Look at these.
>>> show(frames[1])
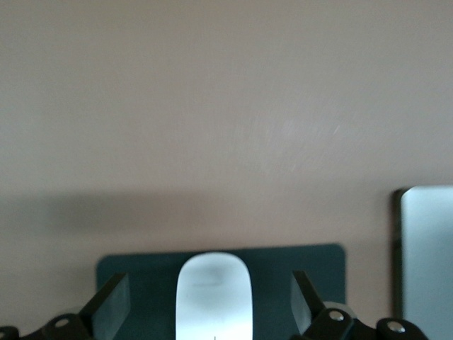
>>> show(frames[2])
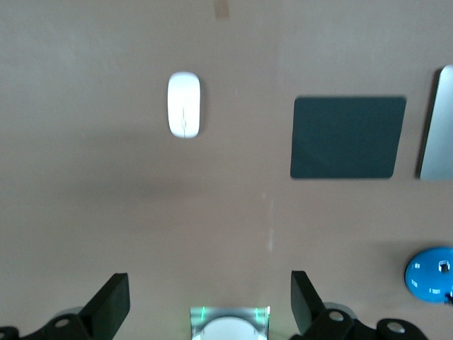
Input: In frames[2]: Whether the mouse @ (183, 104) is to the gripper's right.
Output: no
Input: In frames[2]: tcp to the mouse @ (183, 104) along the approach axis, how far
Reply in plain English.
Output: The mouse @ (183, 104): 34.9 cm.
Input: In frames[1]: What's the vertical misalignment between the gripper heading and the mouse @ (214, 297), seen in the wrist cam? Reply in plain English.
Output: Nudge it 3.4 cm down.
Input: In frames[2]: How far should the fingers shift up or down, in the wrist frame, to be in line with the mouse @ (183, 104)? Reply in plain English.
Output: Estimate: 15.7 cm up.
